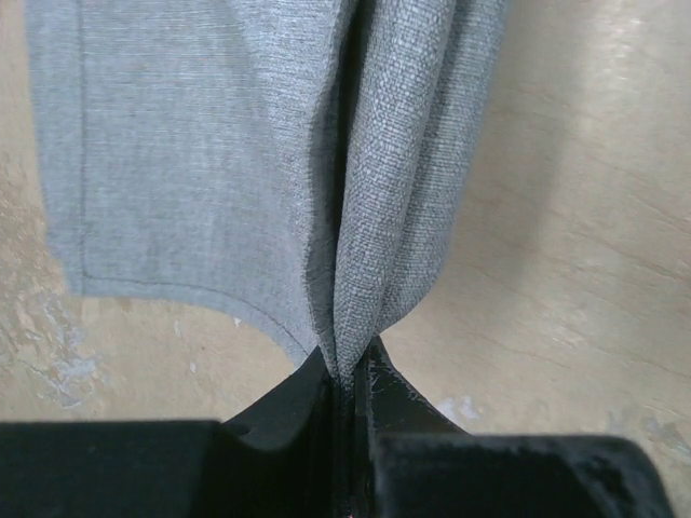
larger camera distance the napkin at (185, 162) or the point at (17, 400): point at (17, 400)
the point at (500, 253) depth (cm): 21.7
the point at (383, 366) observed depth (cm): 11.3
distance camera to the point at (640, 264) (cm): 20.8
range the napkin at (185, 162) to the point at (17, 400) (cm): 17.9
3D distance between the point at (3, 85) and the point at (500, 253) (cm): 25.5
the point at (193, 182) depth (cm): 22.5
depth to the point at (641, 255) (cm): 20.7
